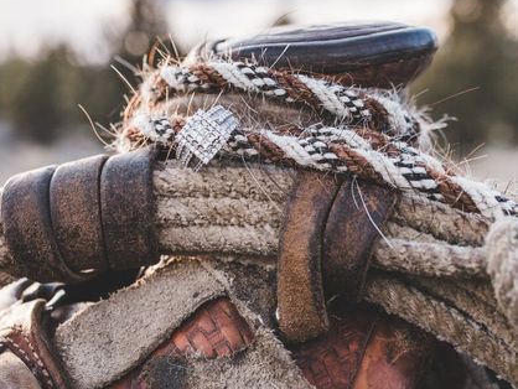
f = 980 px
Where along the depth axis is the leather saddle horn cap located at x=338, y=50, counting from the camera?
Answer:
39.6 centimeters
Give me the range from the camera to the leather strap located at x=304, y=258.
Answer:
36.4 centimeters
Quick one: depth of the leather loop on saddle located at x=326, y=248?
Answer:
36.3 centimeters
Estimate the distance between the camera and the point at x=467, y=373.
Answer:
41.0 centimeters
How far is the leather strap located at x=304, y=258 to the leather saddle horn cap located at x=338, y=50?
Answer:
9.2 centimeters
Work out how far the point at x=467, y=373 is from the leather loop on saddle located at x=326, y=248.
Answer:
9.5 centimeters
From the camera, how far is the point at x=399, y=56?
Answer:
40.4 centimeters
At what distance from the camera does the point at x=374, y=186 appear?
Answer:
36.8 centimeters
